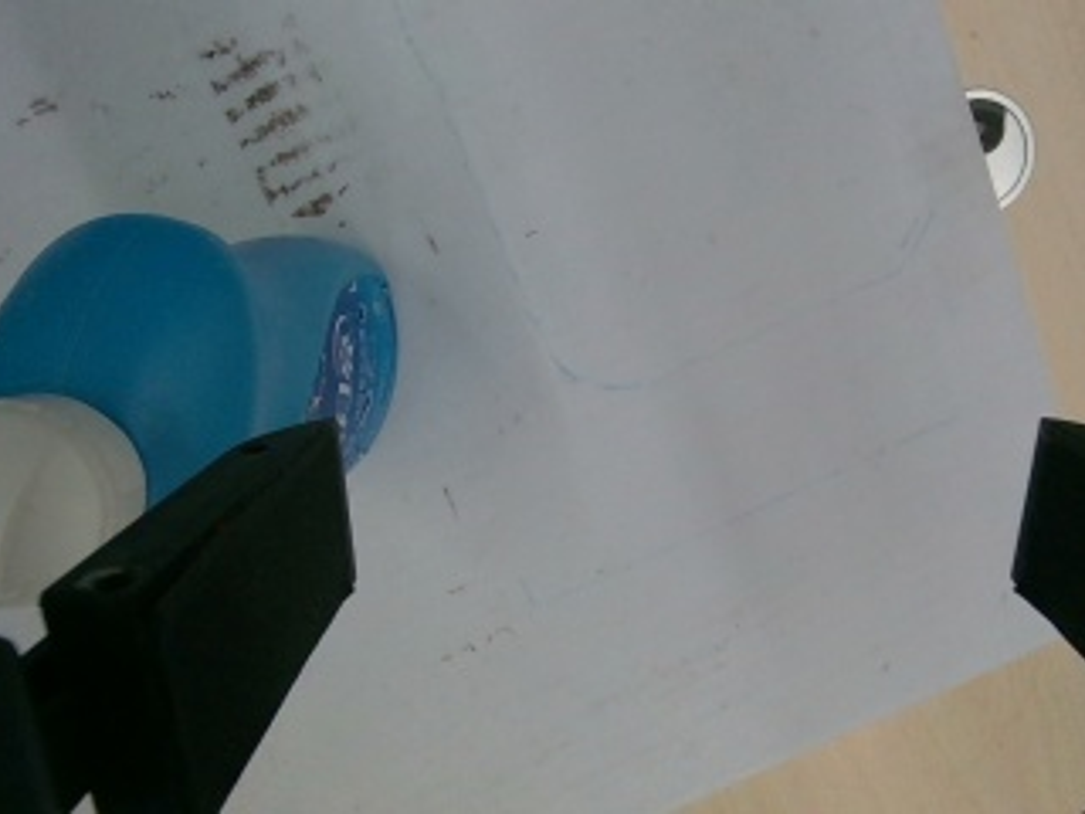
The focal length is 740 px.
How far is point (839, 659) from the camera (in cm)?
34.2
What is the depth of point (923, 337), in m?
0.321
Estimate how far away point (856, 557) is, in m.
0.334
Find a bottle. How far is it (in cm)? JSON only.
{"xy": [174, 340], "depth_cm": 13.6}
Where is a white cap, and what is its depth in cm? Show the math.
Position in the image: (22, 466)
Endpoints: (22, 398), (22, 602)
Size in the image = 602 - 398 = 204 px
Actual size ≈ 3.1 cm
Distance = focal length * actual size / size in the image = 740 * 3.1 / 204 = 11.2 cm
